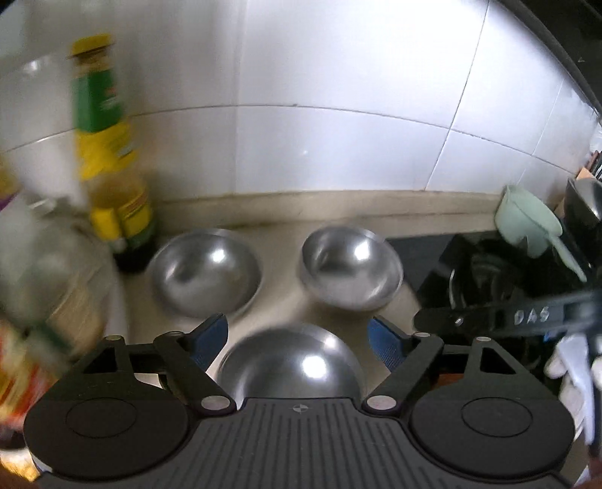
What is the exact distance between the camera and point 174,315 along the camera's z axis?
0.219 metres

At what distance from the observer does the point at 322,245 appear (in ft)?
0.990

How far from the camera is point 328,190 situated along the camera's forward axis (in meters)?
0.392

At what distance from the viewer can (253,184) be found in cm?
35.1

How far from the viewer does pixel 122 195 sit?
8.84 inches

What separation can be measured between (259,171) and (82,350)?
0.279 metres

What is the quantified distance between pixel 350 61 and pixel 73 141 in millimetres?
331

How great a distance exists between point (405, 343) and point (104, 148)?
0.844 ft

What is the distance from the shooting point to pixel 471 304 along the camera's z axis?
0.959ft

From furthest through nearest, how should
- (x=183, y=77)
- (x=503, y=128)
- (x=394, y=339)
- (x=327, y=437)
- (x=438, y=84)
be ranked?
(x=503, y=128) → (x=438, y=84) → (x=183, y=77) → (x=394, y=339) → (x=327, y=437)

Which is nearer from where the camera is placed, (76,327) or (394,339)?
(394,339)

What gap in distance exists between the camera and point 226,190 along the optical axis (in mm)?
346

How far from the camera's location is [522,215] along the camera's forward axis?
384mm

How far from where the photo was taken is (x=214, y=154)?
305 mm

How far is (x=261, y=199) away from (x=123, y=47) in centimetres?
25.7

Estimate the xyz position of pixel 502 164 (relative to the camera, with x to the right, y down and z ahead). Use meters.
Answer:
(0.415, -0.182, 0.445)

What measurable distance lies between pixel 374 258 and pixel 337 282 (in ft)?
0.166

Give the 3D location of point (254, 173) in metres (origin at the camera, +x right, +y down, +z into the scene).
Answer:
(-0.059, -0.100, 0.341)

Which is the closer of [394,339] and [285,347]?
[394,339]

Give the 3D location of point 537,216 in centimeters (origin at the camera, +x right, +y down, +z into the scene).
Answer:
(50.2, -7.8, 43.5)

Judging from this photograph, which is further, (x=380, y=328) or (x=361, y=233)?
(x=361, y=233)

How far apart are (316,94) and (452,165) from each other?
279 mm

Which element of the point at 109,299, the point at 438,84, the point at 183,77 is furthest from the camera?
the point at 438,84
